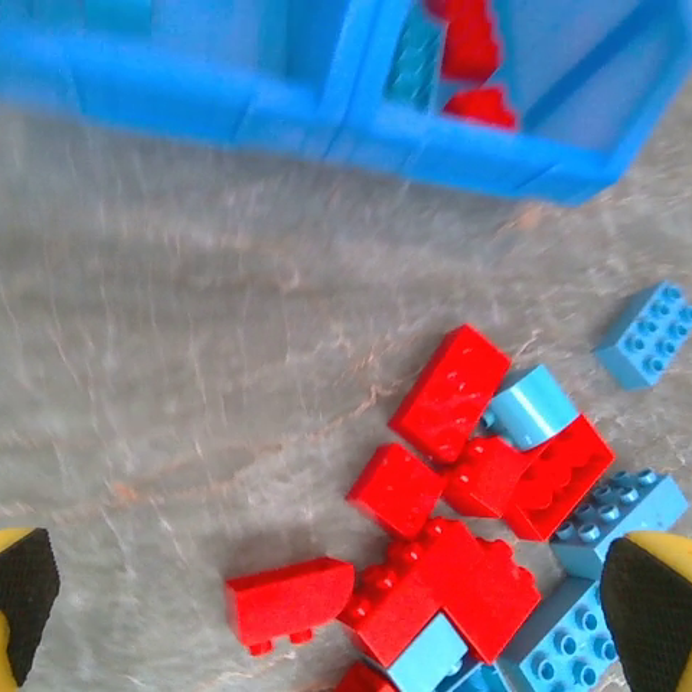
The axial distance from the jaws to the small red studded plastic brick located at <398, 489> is 12.9 cm.
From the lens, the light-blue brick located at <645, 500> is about 27.6 cm away.
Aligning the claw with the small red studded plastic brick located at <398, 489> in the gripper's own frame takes 3.0 cm to the right and 9.3 cm down.
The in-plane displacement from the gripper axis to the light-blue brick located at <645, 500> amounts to 15.5 cm to the right and 11.6 cm down.
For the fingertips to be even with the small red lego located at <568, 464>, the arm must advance 15.8 cm.
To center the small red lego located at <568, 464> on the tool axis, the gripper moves 11.8 cm to the right and 10.2 cm down.
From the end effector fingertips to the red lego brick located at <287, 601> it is 13.5 cm.
